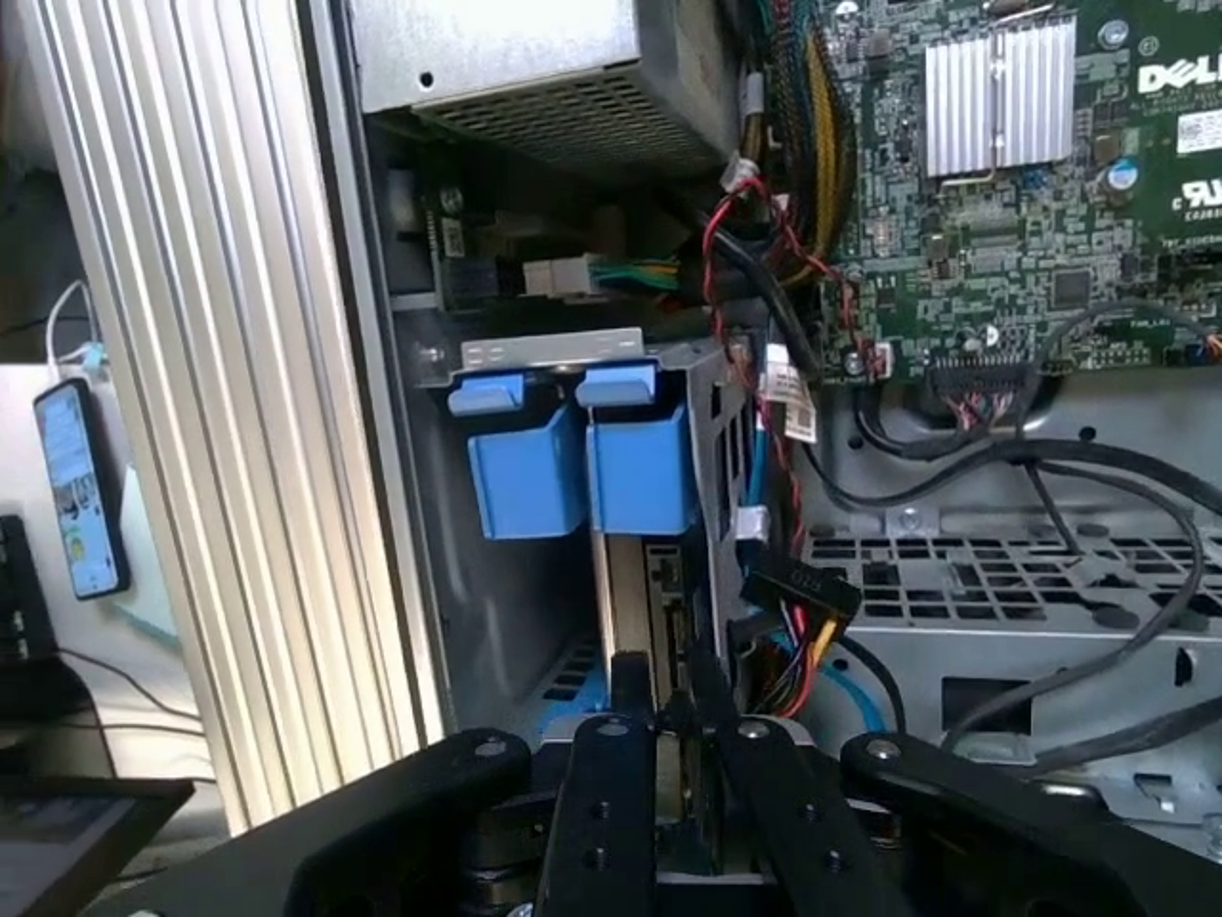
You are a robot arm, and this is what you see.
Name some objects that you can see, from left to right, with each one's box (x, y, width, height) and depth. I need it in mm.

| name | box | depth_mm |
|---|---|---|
| black monitor | [0, 778, 195, 139] | 484 |
| smartphone | [34, 378, 96, 222] | 564 |
| blue plastic drive caddy | [449, 374, 139, 167] | 182 |
| black cable | [661, 191, 160, 189] | 214 |
| black cable | [802, 439, 420, 75] | 265 |
| green circuit board | [823, 0, 399, 380] | 266 |
| black cable | [838, 634, 69, 100] | 213 |
| black cable | [852, 386, 137, 76] | 289 |
| silver heat sink | [926, 17, 151, 161] | 245 |
| black cable | [1014, 300, 200, 137] | 262 |
| black cable | [1020, 697, 202, 81] | 198 |

